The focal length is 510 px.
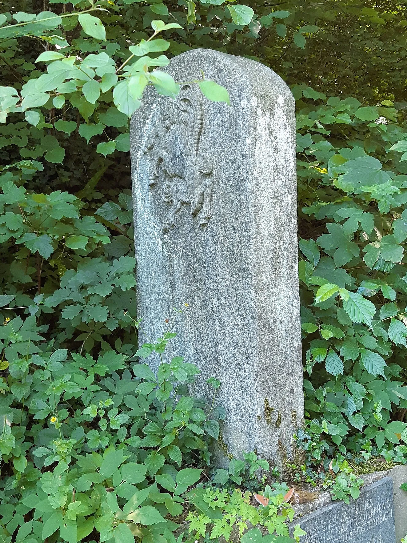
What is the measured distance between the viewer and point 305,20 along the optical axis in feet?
12.0

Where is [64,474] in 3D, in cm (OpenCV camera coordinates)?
(-49, 71, 179)

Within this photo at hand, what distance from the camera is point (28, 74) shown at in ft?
12.8

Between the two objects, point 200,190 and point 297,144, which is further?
point 297,144

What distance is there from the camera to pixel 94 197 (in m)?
3.68

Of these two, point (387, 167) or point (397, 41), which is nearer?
point (387, 167)

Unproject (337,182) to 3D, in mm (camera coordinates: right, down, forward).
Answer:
(661, -437, 2478)

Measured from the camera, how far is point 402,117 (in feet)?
14.8

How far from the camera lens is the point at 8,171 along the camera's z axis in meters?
3.39

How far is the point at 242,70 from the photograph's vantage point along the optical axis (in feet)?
6.19

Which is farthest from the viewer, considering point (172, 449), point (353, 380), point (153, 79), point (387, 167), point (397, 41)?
point (397, 41)

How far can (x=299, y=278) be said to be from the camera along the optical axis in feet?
7.91

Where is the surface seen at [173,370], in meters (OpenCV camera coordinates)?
(-0.12, 0.38, 1.98)

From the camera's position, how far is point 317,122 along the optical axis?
115 inches

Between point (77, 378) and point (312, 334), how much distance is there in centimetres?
125

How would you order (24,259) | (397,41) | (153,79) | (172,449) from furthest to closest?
(397,41) → (24,259) → (172,449) → (153,79)

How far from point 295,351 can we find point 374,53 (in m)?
3.97

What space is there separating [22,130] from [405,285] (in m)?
2.43

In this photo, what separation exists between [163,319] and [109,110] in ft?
3.59

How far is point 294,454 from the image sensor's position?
2152mm

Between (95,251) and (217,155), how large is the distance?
1.42 meters

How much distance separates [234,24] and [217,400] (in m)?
2.34

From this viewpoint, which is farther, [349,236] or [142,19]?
[142,19]
